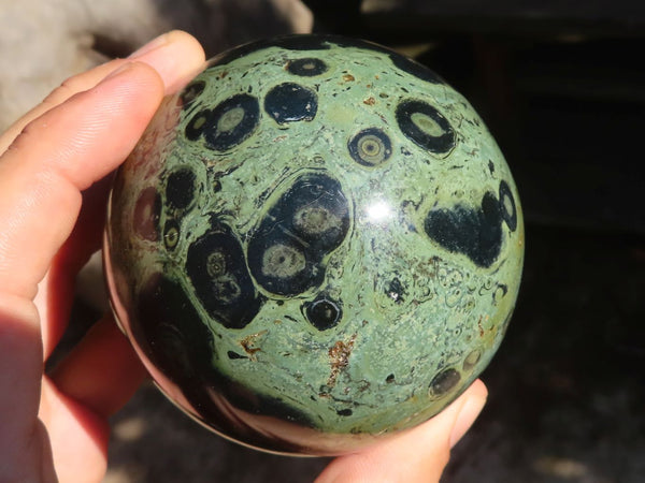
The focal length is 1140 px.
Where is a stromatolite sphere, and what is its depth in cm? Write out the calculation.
Location: (315, 245)
Opposite edges: (199, 419), (428, 71)
Span in pixels = sqrt((428 - 199)^2 + (419 - 71)^2) = 417 px
Actual span ≈ 7.4 cm
Depth = focal length * actual span / span in pixels = 1140 * 7.4 / 417 = 20.2 cm
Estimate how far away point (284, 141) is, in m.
0.200
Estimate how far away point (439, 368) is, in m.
0.207
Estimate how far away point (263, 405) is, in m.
0.204
